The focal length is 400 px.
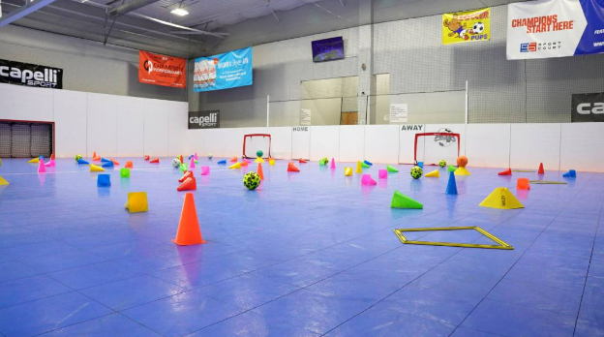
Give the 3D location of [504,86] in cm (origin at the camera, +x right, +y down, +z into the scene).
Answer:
(806, -325, 1605)

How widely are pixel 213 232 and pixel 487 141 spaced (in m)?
14.3

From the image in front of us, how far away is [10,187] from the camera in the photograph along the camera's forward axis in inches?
270

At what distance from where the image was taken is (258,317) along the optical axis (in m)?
1.83

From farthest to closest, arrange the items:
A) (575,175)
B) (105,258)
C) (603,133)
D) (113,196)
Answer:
(603,133)
(575,175)
(113,196)
(105,258)

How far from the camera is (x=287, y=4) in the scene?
68.4ft

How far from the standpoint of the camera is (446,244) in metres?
3.25

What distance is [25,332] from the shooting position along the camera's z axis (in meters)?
1.65

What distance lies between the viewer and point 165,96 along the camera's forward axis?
25.2m

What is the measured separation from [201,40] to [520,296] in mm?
25945

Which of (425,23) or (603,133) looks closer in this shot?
(603,133)

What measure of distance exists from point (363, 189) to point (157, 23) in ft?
67.3

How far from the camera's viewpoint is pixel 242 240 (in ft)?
11.0

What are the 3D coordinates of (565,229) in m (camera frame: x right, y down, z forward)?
(2.55, 0.59, 3.91)

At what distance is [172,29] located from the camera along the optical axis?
78.5ft

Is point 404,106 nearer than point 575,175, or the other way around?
point 575,175

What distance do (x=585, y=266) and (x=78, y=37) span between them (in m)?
24.2

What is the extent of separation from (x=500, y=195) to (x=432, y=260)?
3.00 meters

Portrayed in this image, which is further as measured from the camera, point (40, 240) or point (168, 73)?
point (168, 73)

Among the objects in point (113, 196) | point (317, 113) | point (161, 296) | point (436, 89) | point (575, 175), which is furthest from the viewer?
point (317, 113)

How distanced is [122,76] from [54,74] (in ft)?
12.7

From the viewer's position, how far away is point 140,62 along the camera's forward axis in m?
22.2

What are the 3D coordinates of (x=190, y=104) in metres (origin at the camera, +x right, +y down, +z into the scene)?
(-7.33, -4.22, 26.47)
